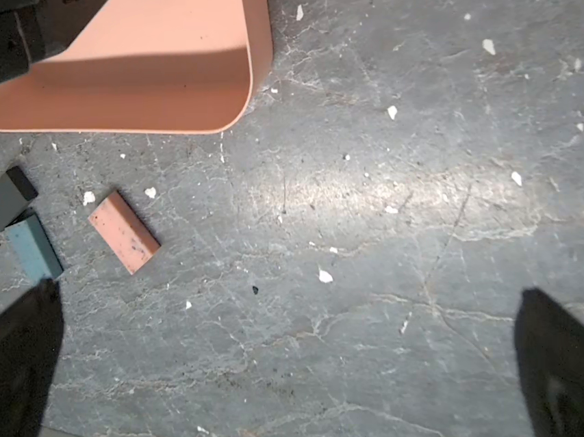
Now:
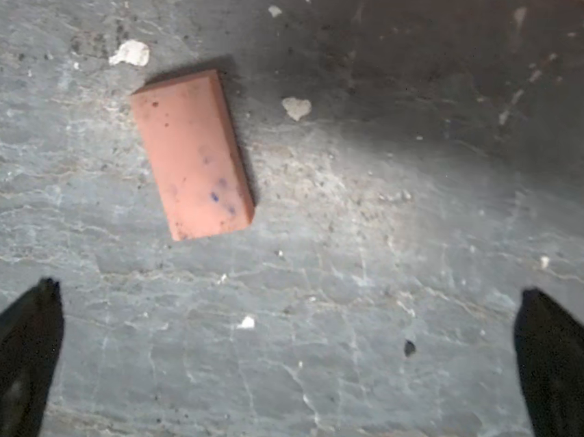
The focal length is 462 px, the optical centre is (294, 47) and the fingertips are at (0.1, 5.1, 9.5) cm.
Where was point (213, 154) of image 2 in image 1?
[124, 229]
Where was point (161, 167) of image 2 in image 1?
[112, 243]
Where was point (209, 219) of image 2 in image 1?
[137, 259]
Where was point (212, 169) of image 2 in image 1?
[126, 236]
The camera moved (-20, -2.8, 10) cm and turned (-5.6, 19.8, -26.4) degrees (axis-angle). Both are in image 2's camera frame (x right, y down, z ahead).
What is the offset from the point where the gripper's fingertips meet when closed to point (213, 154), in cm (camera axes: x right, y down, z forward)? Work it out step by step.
In image 1: (124, 229)
Lens distortion: small
Corrected for the turn = (124, 229) rotated by (5.6, -19.8, 26.4) degrees = (-154, 63)
Disparity in x = -154 - 213 = -367 px
Pixels from centre = -154 - 294 = -448 px
Depth = (focal length × move right - pixels from centre × move ahead) / disparity = (462 × (-20) - (-448) × 10) / (-367) = (-9240 - (-4480)) / (-367) = -4760 / (-367) = 13.0 cm
Right of the camera ≈ -2.3 cm
Down from the camera ≈ 2.8 cm
Offset = (right, down, depth) - fingertips = (-2.3, 2.8, 13.0) - (0.1, 5.1, 9.5) = (-2.4, -2.3, 3.5) cm
Would the fingertips close on that exact spot? no
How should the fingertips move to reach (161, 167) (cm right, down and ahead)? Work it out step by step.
In image 1: (112, 243)
Lens distortion: small
Corrected for the turn = (112, 243) rotated by (5.6, -19.8, 26.4) degrees = (-179, 72)
Disparity in x = -179 - 161 = -340 px
Pixels from centre = -179 - 294 = -473 px
Depth = (focal length × move right - pixels from centre × move ahead) / disparity = (462 × (-20) - (-473) × 10) / (-340) = (-9240 - (-4730)) / (-340) = -4510 / (-340) = 13.3 cm
Right of the camera ≈ -3.8 cm
Down from the camera ≈ 3.2 cm
Offset = (right, down, depth) - fingertips = (-3.8, 3.2, 13.3) - (0.1, 5.1, 9.5) = (-3.9, -1.9, 3.8) cm
Would the fingertips close on that exact spot? no
